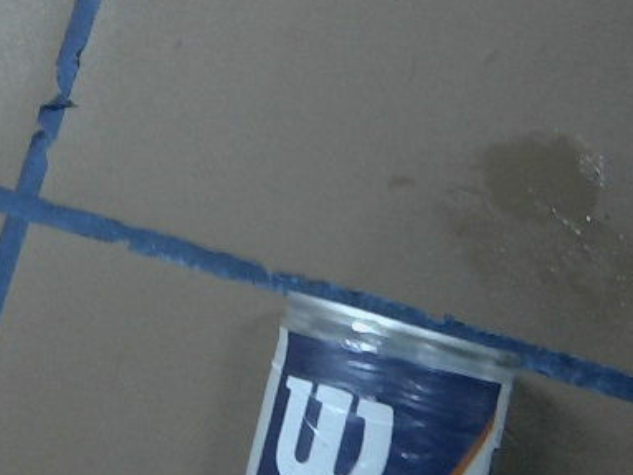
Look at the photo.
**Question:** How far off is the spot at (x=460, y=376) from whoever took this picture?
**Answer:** 22.8 cm

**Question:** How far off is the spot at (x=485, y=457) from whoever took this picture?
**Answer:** 23.4 cm

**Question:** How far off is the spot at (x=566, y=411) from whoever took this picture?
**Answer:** 28.7 cm

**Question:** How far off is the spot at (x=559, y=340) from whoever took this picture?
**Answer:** 29.0 cm

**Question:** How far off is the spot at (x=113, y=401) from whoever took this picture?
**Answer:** 29.6 cm

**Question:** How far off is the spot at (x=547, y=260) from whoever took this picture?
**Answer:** 29.3 cm

